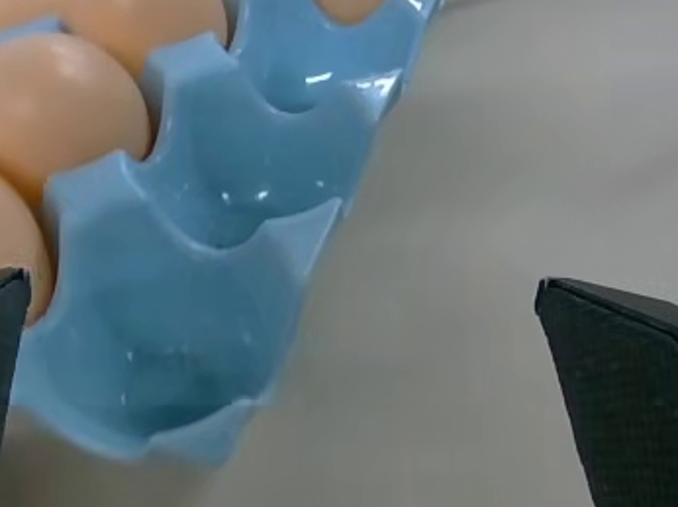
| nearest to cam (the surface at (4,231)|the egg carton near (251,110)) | surface at (4,231) |
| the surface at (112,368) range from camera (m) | 0.142 |
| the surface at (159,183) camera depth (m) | 0.159 |
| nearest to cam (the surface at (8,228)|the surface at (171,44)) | surface at (8,228) |
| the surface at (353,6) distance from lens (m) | 0.205 |
